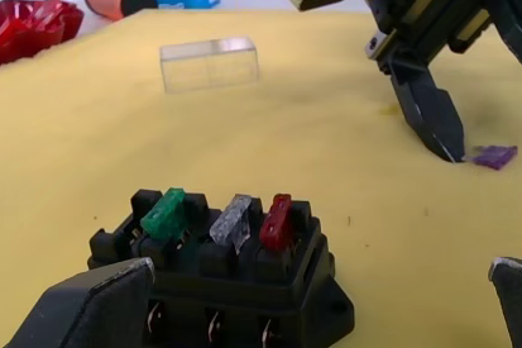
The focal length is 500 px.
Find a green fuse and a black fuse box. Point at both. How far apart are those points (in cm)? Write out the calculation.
Green fuse: at (164, 223), depth: about 13.9 cm
Black fuse box: at (245, 315), depth: about 13.2 cm
Difference in the image plane: about 3.3 cm
Depth difference = 13.9 - 13.2 = 0.7 cm
Total distance = sqrt(difference in the image plane^2 + depth difference^2) = sqrt(3.3^2 + 0.7^2) = 3.4 cm
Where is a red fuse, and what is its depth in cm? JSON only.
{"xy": [277, 229], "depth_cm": 12.8}
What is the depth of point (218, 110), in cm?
30.8
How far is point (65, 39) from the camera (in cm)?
51.3
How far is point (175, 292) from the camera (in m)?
0.138
